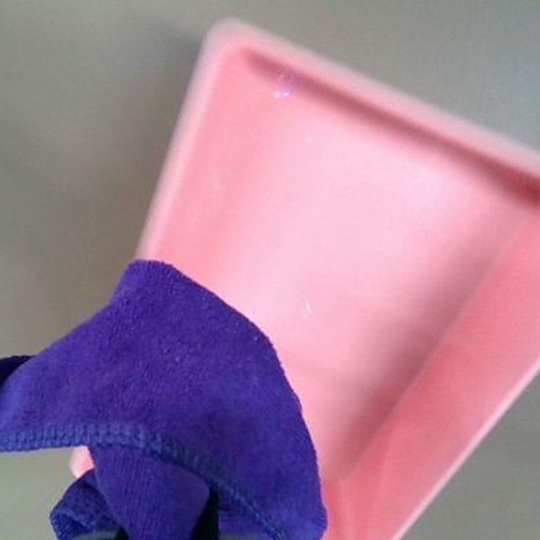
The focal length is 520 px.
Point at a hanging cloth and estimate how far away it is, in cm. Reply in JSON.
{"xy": [168, 376], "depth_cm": 14.4}
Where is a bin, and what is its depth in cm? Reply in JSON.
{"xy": [356, 255], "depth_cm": 39.3}
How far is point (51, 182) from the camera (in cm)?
40.0
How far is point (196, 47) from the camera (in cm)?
34.5
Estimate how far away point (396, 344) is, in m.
0.423
